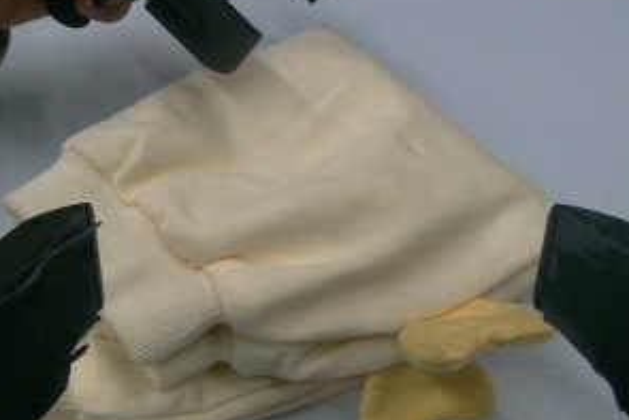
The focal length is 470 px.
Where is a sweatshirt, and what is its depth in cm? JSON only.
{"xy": [308, 171], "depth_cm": 16.5}
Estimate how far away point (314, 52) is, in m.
0.210
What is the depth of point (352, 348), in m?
0.150
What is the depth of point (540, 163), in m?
0.224
